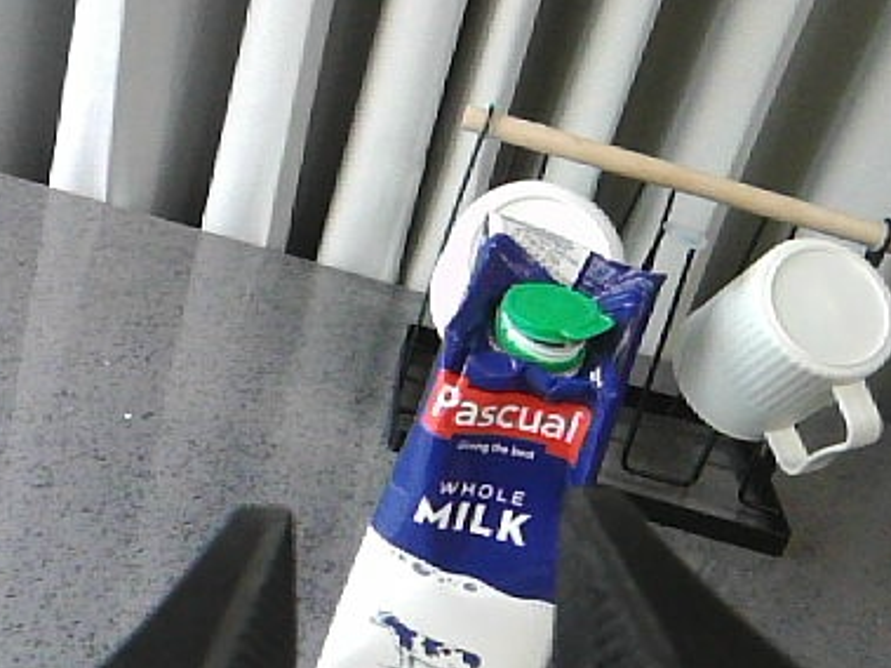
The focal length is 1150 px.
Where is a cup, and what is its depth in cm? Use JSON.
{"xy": [788, 344], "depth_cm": 55.7}
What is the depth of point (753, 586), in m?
0.603
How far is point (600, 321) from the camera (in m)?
0.354
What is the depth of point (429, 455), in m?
0.351
